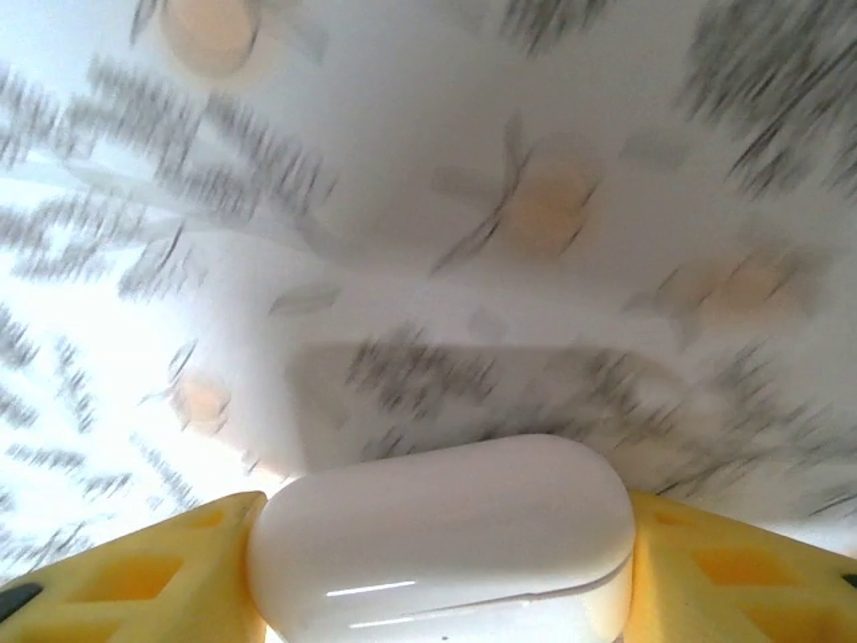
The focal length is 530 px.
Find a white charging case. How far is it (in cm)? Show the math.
Pixel: (501, 539)
Opposite edges: (249, 539), (632, 539)
Size in the image = 632 − 249 = 383 px
Actual size ≈ 5.5 cm
Depth = focal length × actual size ÷ size in the image = 530 × 5.5 ÷ 383 = 7.6 cm
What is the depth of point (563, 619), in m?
0.073
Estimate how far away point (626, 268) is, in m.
0.071
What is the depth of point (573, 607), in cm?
7.2
